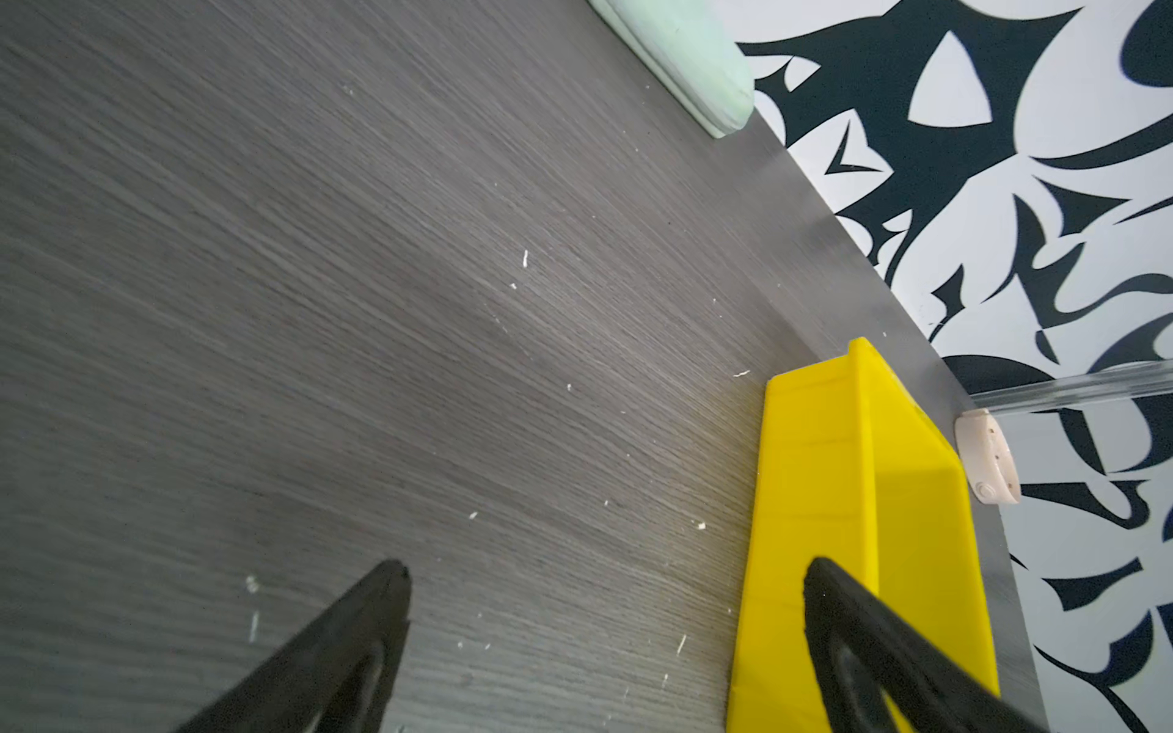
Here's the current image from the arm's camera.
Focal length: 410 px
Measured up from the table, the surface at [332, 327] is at 0.0 inches.
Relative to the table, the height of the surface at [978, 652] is 2.9 inches.
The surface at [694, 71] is 1.1 inches above the table.
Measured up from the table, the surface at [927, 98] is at 4.9 inches.
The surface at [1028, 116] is 7.2 inches above the table.
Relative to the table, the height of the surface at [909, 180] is 3.0 inches.
